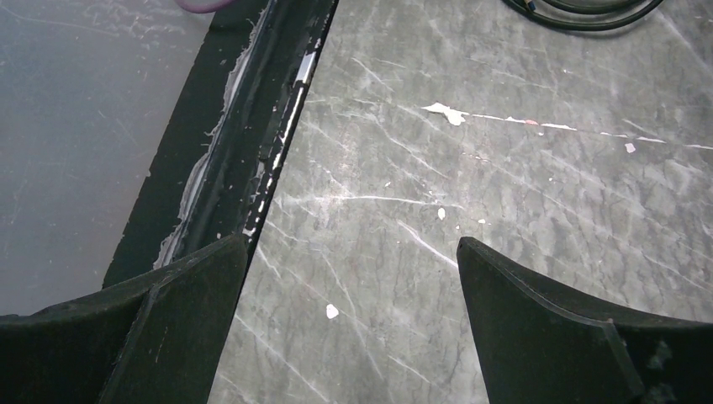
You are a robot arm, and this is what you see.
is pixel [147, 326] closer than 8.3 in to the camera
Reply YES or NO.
YES

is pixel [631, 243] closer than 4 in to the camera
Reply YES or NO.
NO

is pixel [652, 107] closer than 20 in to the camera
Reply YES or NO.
YES

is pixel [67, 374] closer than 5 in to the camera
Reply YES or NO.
YES

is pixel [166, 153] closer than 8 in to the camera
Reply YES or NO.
NO

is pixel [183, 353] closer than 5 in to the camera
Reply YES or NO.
YES

